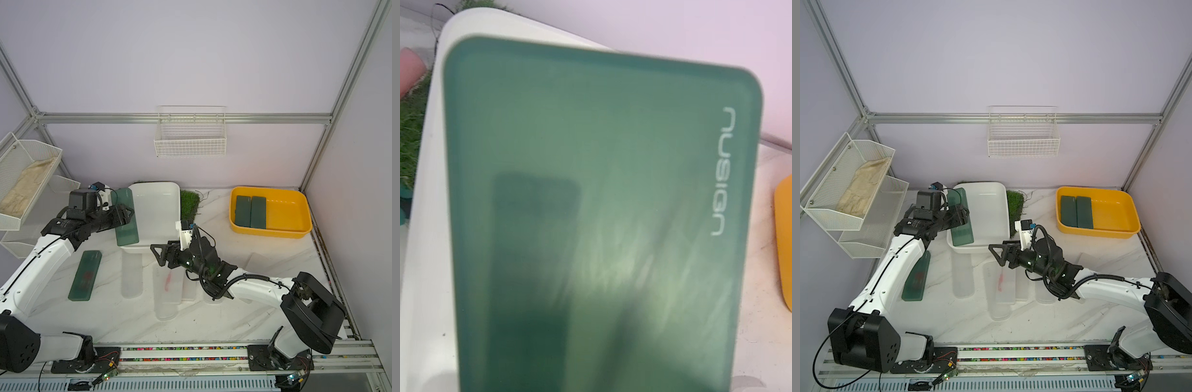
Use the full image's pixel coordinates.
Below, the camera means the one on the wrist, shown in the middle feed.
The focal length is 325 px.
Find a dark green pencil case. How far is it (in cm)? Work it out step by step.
Position in the image: (595, 255)
Edges: (454, 284), (742, 284)
Size in pixels = 742 − 454 = 288 px
Real size ≈ 6.6 cm
Depth = focal length × real size / size in pixels = 325 × 6.6 / 288 = 7.4 cm
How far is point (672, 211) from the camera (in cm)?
7.4
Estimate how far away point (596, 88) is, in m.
0.068
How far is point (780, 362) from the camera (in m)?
0.448
